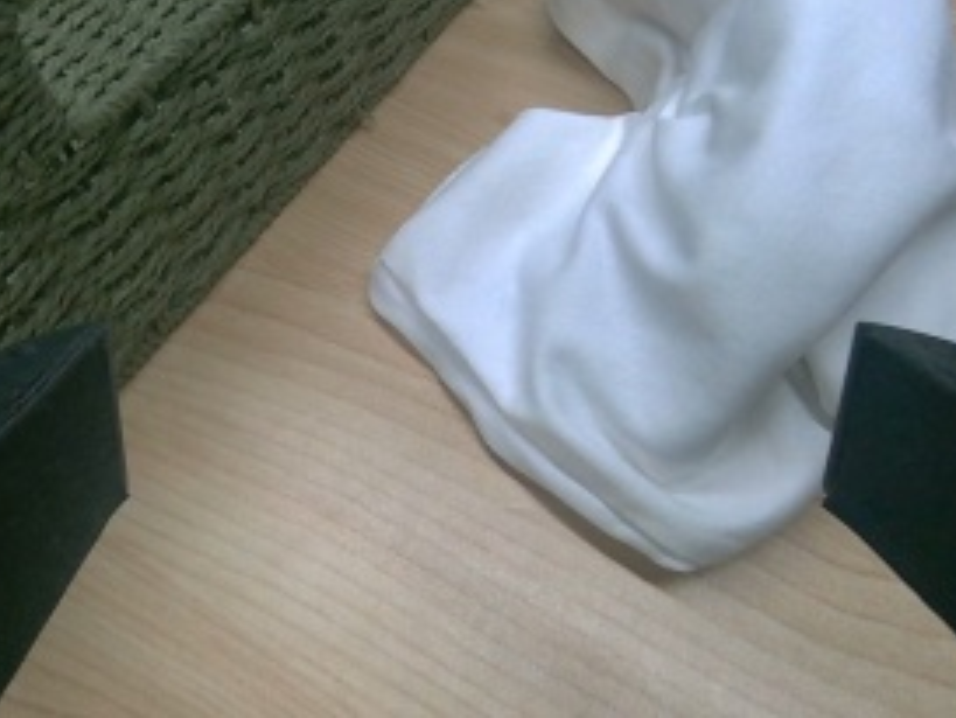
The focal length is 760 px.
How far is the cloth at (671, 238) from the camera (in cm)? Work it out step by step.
Physical span ≈ 13.9 cm
Edge pixels: (454, 394), (953, 38)
Apparent span = √((953 - 454)² + (394 - 38)²) = 613 px
Depth = focal length · physical span / apparent span = 760 · 13.9 / 613 = 17.2 cm
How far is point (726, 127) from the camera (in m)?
0.17
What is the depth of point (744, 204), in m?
0.16
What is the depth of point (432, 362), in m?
0.21
